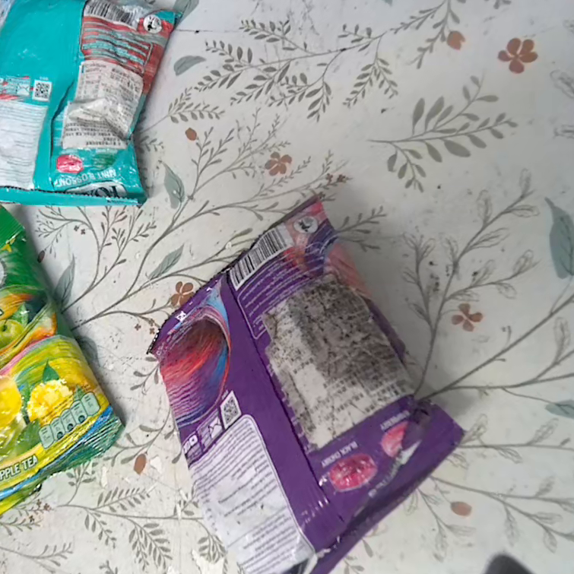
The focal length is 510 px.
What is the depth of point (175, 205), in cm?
32.0
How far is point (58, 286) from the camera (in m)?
0.345
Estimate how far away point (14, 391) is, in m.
0.310
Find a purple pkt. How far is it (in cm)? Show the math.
Pixel: (312, 440)
Endpoints: (202, 287), (358, 540)
Apparent size = sqrt((358 - 202)^2 + (540 - 287)^2) = 297 px
Real size: about 13.1 cm
Depth = focal length * real size / apparent size = 510 * 13.1 / 297 = 22.5 cm
